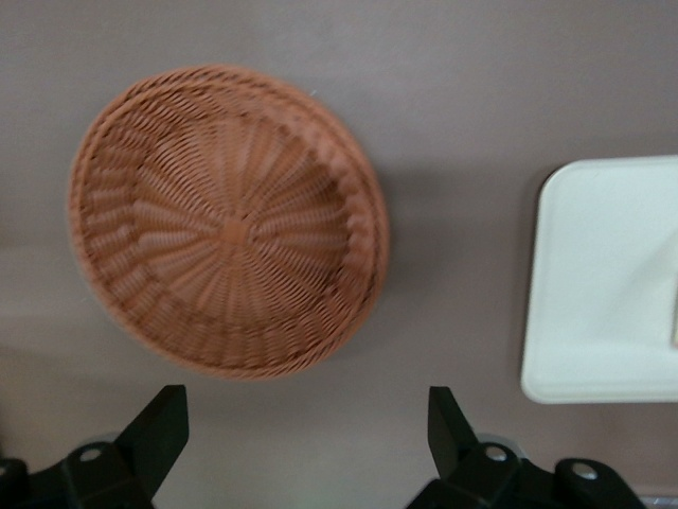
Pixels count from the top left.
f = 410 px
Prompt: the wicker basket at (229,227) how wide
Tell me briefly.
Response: Maybe 0.287 m.

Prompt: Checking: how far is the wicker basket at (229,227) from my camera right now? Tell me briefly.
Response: Roughly 0.406 m.

